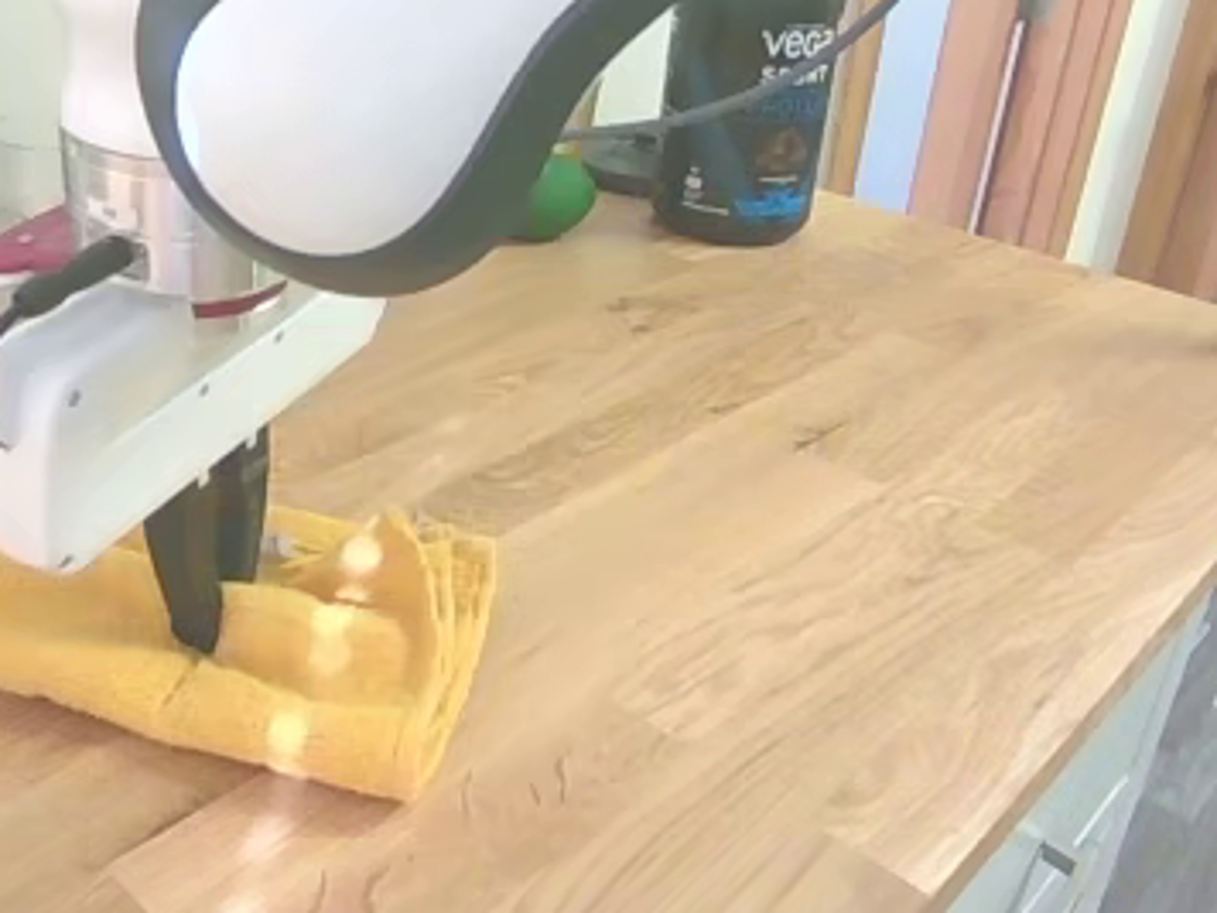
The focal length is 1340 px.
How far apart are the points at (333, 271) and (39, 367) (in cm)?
12.9
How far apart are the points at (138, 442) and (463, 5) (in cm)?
21.4
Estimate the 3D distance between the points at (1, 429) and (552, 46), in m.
0.21
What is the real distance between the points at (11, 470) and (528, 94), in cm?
21.3
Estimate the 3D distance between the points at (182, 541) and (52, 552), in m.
0.09
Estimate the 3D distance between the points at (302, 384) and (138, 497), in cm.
9.8
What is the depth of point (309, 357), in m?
0.52
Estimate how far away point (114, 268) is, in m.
0.42
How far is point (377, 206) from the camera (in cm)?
29.5
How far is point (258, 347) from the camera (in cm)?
48.5
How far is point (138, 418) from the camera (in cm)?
43.3
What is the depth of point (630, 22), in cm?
27.8
